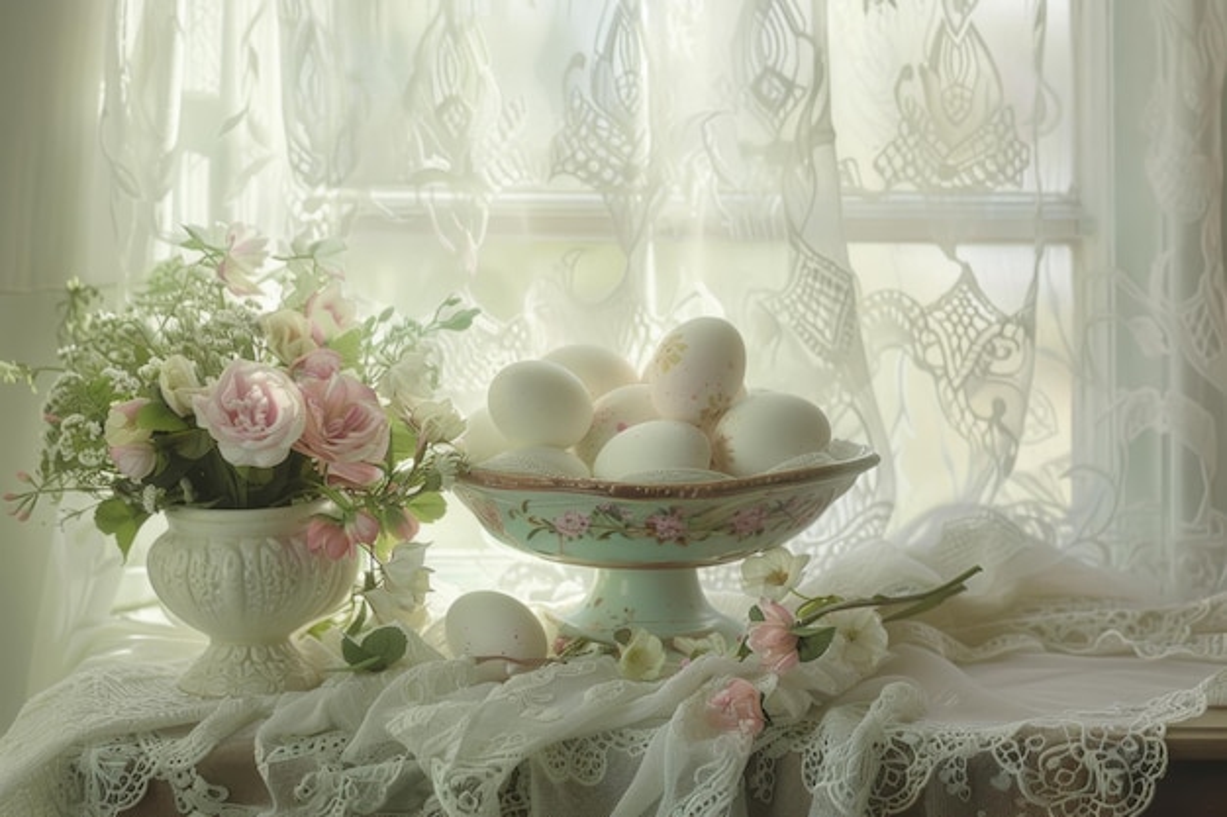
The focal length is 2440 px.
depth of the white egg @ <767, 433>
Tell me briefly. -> Approximately 1.28 m.
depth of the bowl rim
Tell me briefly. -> Approximately 1.24 m.
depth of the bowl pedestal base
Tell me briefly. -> Approximately 1.31 m.
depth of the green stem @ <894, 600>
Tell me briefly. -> Approximately 1.28 m.
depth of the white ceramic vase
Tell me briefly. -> Approximately 1.26 m.
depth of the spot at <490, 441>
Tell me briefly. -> Approximately 1.33 m.
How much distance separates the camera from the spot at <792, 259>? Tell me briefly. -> 1.39 m.
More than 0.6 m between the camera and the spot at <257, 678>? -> Yes.
